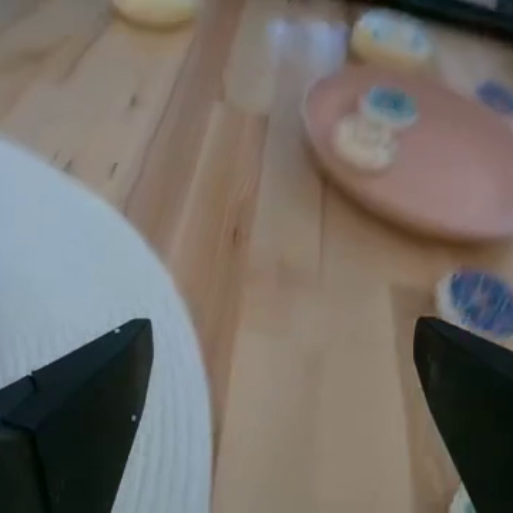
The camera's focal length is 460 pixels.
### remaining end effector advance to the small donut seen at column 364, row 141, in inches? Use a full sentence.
The approach-axis offset between the TCP and the small donut seen at column 364, row 141 is 9.4 in.

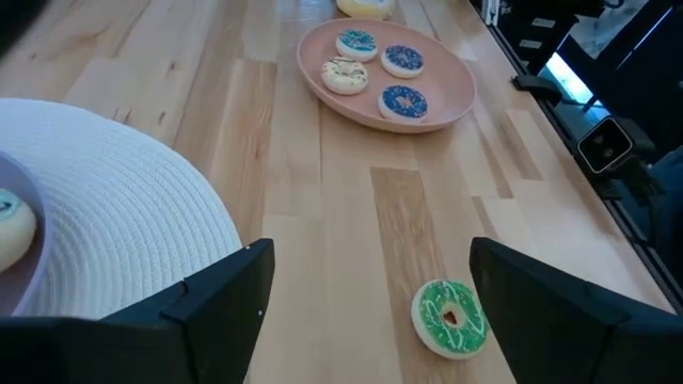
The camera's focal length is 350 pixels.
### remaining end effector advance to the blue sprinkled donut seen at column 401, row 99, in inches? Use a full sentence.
The approach-axis offset between the TCP and the blue sprinkled donut seen at column 401, row 99 is 9.9 in.

